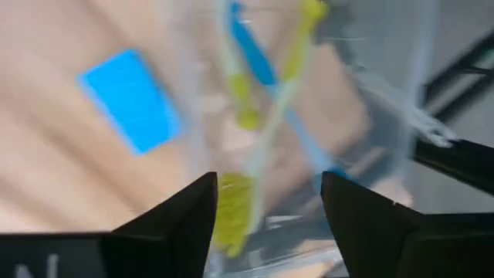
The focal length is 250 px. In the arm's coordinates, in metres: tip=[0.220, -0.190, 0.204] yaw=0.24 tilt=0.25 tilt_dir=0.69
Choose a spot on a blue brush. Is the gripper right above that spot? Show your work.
Blue brush: at (255, 57)
Where the gripper would land: (219, 117)
Offset right in the picture ≈ 0.035 m
Offset up in the picture ≈ 0.068 m
Picture right, in the arm's axes = (cos(yaw), sin(yaw)) = (cos(0.24), sin(0.24)) = (0.971, 0.238)
Picture up, in the arm's axes = (-sin(yaw), cos(yaw)) = (-0.238, 0.971)
Move = offset right · picture right + offset up · picture up = 0.035 · (0.971, 0.238) + 0.068 · (-0.238, 0.971) = (0.018, 0.074) m
Goal = tip + move = (0.220, -0.190) + (0.018, 0.074) = (0.238, -0.116) m
Distance to move = √(0.018² + 0.074²) = 0.076 m
Lined up (within 0.02 m)? 0.076 ≥ 0.02, so no
